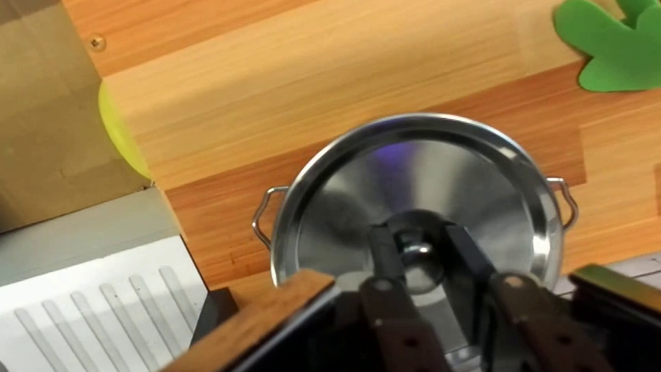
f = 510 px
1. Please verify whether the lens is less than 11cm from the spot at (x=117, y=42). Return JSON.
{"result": false}
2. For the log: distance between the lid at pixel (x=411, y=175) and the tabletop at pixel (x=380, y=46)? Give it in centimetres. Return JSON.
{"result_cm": 7.9}
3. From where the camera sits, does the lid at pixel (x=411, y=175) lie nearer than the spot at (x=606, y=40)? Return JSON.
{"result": true}
